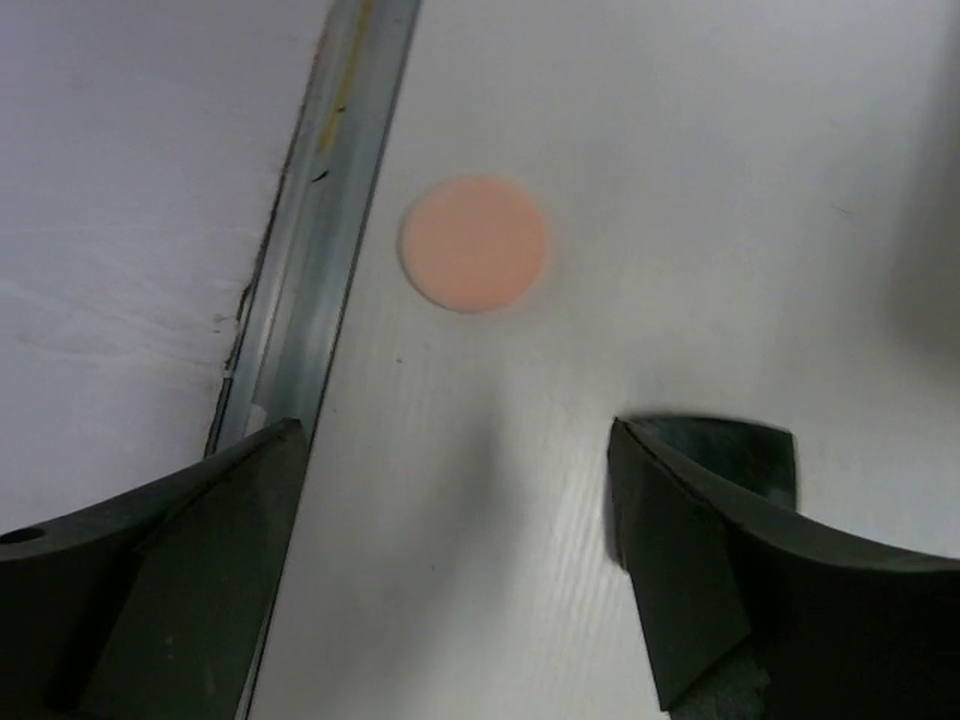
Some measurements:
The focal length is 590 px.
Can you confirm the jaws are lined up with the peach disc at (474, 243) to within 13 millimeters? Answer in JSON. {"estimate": false}
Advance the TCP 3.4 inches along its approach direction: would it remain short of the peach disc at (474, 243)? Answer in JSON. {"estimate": true}
